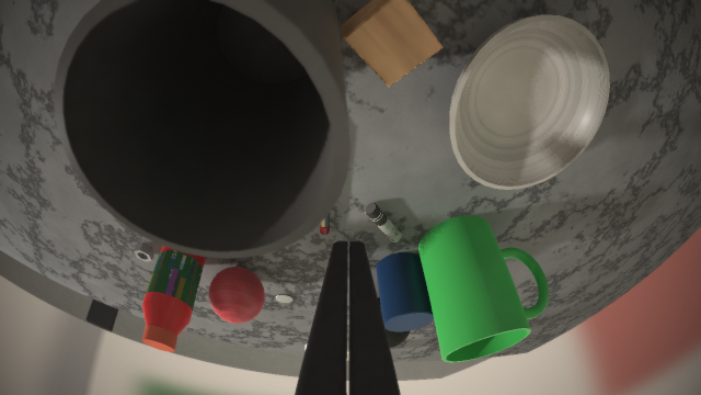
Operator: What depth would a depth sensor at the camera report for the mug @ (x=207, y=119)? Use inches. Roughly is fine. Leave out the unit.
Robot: 4
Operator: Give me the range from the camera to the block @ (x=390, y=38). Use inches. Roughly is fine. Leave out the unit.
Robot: 4
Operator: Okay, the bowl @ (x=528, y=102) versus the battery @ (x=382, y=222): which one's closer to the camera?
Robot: bowl
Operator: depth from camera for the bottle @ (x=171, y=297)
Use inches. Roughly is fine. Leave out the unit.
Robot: 8
